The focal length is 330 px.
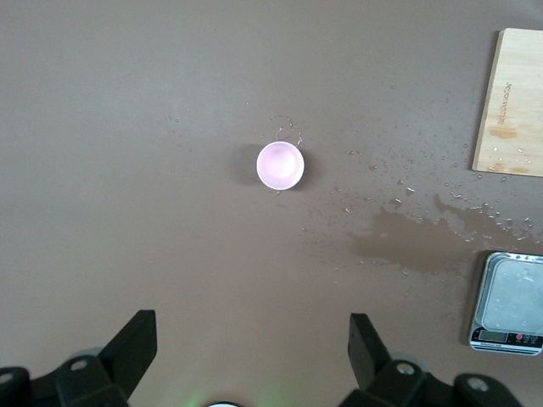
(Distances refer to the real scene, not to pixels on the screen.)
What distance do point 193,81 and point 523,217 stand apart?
0.663 m

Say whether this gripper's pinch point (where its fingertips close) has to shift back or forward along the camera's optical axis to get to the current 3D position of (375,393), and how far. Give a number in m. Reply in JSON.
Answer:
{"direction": "back", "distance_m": 0.075}

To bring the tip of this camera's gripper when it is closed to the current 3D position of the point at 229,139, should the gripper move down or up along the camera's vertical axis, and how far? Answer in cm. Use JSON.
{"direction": "up", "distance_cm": 18.6}

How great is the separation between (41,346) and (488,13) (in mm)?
1064

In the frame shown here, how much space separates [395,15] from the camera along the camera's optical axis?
0.560 m

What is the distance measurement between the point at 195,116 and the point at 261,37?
180 mm

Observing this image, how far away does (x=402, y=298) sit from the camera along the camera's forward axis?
25.63 inches

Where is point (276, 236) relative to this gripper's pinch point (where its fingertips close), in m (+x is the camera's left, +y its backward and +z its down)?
(-0.014, -0.470, -0.005)

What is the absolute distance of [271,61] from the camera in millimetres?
577

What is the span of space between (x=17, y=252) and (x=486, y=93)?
93.8 centimetres

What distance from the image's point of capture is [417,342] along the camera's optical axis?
667 mm

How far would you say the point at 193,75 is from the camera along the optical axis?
0.584 meters

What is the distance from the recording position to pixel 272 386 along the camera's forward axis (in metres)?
0.691

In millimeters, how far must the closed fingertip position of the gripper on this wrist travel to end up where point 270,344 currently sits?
556

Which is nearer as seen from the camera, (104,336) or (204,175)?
(204,175)

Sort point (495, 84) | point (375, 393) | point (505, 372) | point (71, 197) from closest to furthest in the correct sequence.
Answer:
1. point (375, 393)
2. point (495, 84)
3. point (71, 197)
4. point (505, 372)

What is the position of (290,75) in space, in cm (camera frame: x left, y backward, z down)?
(-2.9, -58.1, -23.3)

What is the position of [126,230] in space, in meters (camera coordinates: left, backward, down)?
(0.287, -0.637, 0.045)

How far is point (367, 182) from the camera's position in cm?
61.2

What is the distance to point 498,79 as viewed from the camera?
0.564 m

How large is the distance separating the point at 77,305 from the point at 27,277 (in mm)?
113

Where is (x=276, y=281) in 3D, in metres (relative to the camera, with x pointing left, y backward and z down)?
(-0.004, -0.650, 0.148)

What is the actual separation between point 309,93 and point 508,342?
61.5 centimetres

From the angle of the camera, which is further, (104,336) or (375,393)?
(104,336)

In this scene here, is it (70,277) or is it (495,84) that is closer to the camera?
(495,84)

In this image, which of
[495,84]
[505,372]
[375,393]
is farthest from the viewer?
[505,372]

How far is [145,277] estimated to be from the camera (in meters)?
0.654
